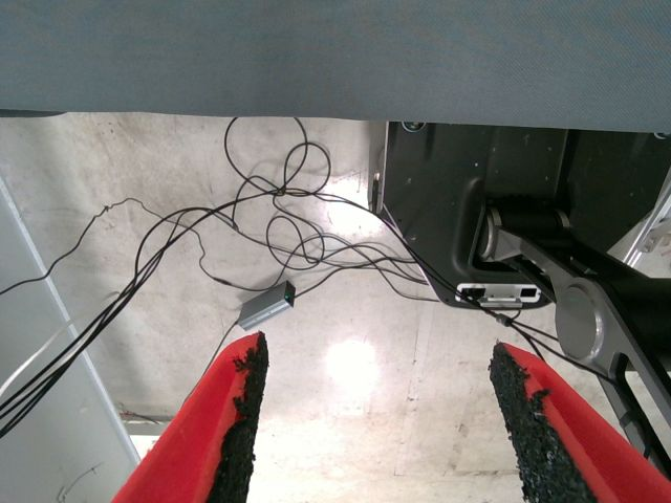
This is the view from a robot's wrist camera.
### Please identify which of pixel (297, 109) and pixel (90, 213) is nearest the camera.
pixel (297, 109)

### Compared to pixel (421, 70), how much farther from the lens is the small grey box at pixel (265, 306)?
1.155 meters

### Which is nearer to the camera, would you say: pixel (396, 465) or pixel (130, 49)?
pixel (130, 49)

